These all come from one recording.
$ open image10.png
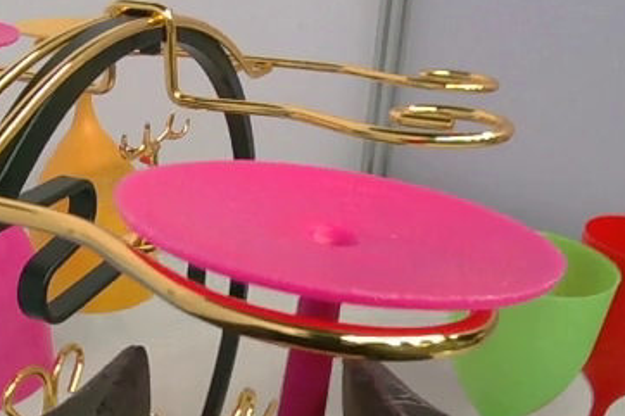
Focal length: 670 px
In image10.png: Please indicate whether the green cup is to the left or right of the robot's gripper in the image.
right
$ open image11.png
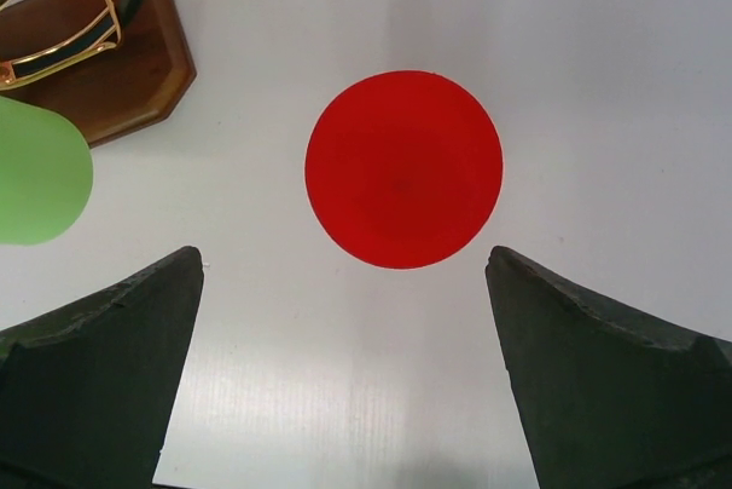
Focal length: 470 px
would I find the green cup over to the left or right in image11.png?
left
